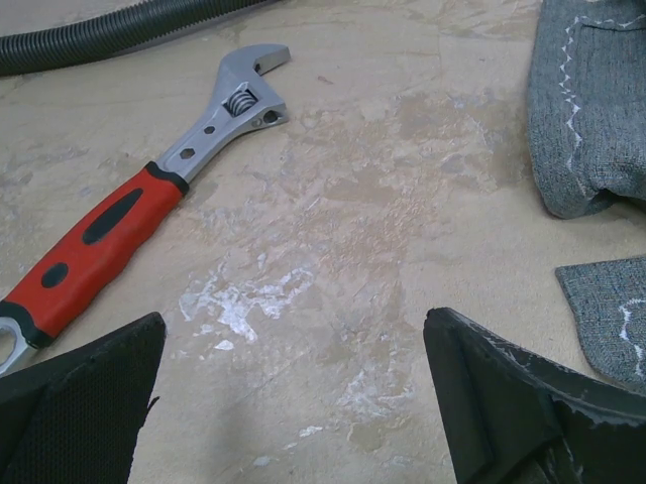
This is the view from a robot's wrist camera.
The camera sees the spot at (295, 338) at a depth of 19.7 centimeters.
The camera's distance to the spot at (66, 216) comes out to 24.8 centimeters.
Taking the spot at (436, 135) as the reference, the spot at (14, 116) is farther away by 4.6 centimeters.
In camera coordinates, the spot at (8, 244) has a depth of 24.1 centimeters.
